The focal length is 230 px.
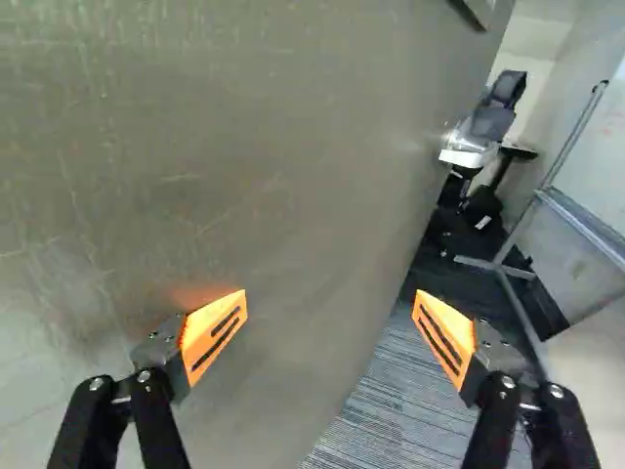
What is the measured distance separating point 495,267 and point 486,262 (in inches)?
2.62

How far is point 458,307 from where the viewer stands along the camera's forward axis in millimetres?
1436

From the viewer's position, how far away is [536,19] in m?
1.91

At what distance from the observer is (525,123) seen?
2.29m

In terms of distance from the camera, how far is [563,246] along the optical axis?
4.729 feet

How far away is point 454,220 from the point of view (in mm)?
2405

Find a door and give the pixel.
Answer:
(253, 128)

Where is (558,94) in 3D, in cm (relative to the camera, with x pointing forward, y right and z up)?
(189.6, 201.6, 127.2)

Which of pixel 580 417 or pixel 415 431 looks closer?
pixel 580 417

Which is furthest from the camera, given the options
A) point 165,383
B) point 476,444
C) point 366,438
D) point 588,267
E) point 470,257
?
point 470,257

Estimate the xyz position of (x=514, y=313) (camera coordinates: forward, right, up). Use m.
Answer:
(1.436, 1.208, -0.434)

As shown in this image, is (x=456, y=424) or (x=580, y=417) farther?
(x=456, y=424)

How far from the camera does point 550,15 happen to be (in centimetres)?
186.6

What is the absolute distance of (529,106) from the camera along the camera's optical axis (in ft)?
7.30

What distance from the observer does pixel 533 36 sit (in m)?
1.97

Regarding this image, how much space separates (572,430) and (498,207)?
2.81m

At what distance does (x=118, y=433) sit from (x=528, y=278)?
2204 mm

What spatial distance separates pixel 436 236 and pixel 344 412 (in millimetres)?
1636
